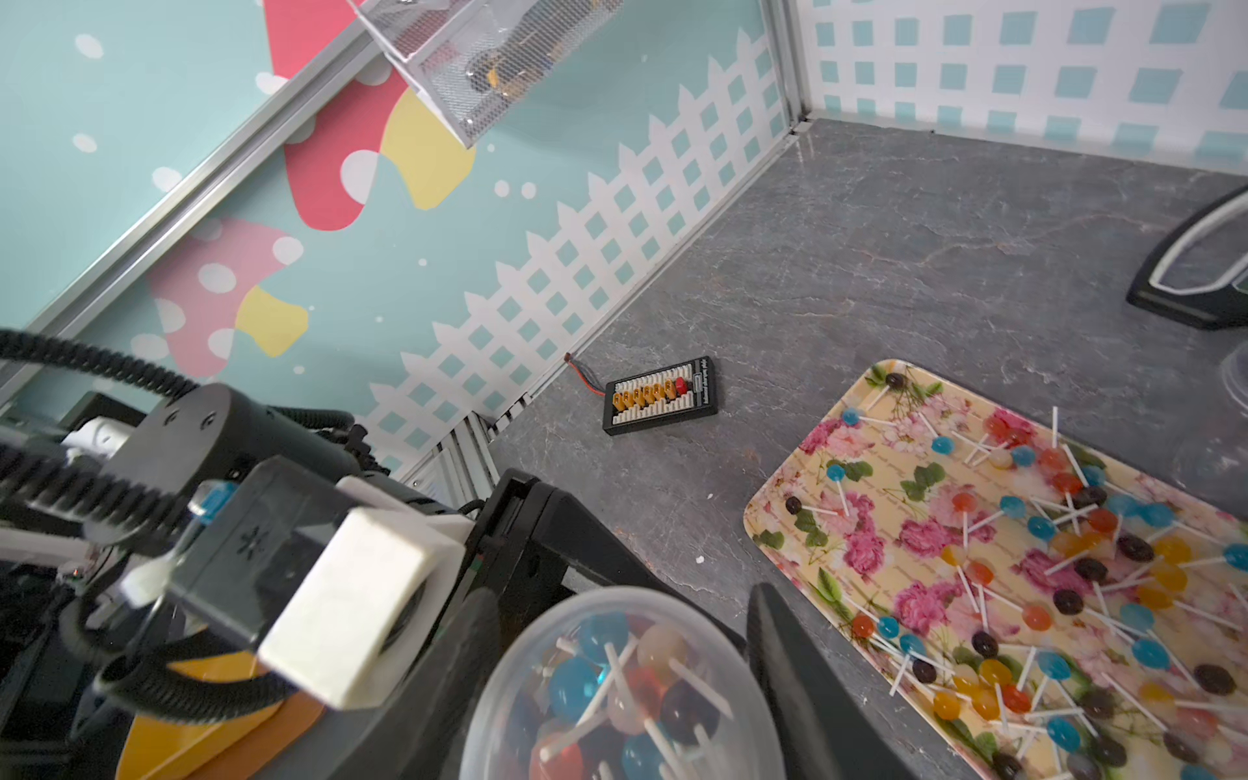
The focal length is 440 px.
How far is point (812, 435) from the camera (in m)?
0.418
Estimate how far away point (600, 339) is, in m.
0.668
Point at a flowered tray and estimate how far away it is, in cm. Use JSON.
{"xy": [860, 556], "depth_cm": 36.0}
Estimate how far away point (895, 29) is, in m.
0.556
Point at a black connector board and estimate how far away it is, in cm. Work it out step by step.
Location: (673, 394)
Endpoints: (604, 408), (715, 383)
Size in pixels = sqrt((715 - 604)^2 + (408 - 383)^2) = 114 px
Physical size: about 14.4 cm
Distance = focal length * physical size / size in pixels = 440 * 14.4 / 114 = 55.6 cm
